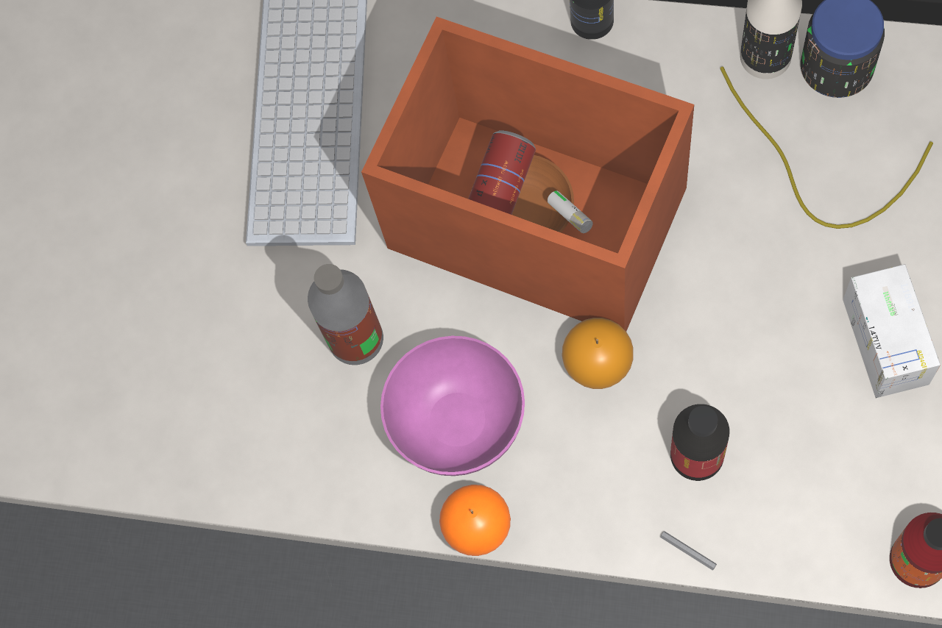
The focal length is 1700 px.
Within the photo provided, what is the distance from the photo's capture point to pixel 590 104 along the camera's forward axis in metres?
1.874

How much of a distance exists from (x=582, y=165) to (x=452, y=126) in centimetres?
16.4

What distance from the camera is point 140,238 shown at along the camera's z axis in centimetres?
204.1

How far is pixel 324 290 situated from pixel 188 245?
1.038 feet

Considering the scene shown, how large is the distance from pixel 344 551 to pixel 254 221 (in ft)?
2.220

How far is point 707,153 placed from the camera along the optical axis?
201.8 cm

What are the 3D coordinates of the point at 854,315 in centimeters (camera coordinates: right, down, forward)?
(43.0, 0.1, 190.2)

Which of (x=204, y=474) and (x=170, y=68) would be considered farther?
(x=170, y=68)

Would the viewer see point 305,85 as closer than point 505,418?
No

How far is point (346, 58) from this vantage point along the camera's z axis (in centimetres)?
208.1

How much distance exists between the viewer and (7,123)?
83.01 inches

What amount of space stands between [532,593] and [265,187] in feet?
2.562

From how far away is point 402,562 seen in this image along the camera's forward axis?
249.6cm

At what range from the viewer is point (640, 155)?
1943 millimetres

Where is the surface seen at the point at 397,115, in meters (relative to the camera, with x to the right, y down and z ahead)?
(-0.079, -0.213, 1.823)

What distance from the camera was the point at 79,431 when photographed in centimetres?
196.6
